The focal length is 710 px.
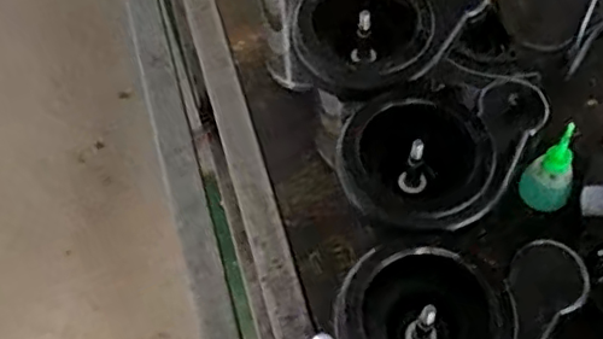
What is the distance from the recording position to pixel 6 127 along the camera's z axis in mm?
1840

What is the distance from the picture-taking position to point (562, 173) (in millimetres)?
638

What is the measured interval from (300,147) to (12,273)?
1434mm

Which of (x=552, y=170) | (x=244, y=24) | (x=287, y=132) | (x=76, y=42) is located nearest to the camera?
(x=552, y=170)

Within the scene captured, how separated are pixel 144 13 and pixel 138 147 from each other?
0.541 m

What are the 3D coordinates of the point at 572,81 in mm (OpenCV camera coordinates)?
(288, -94, 737)

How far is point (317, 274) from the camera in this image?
0.667 metres

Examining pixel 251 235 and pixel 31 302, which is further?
pixel 31 302

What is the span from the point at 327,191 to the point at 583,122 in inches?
11.16

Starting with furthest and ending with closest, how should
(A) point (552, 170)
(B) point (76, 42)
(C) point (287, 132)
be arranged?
(B) point (76, 42) > (C) point (287, 132) > (A) point (552, 170)

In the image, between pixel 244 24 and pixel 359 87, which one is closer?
pixel 359 87

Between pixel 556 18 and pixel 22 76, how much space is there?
55.84 inches

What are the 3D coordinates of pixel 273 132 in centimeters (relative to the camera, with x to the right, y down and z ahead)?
(-2.9, -3.9, 74.8)

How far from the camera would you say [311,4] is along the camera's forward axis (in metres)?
0.598

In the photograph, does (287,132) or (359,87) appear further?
(287,132)

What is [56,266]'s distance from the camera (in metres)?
1.906

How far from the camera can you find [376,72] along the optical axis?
56.0 centimetres

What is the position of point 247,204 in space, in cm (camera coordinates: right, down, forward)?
(-5.3, 3.5, 71.2)

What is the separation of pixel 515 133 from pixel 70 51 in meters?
1.444

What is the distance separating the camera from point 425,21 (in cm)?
56.8

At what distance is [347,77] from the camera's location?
56.3 centimetres

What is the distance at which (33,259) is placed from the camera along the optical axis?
190.7cm

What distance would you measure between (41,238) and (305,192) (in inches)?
54.73
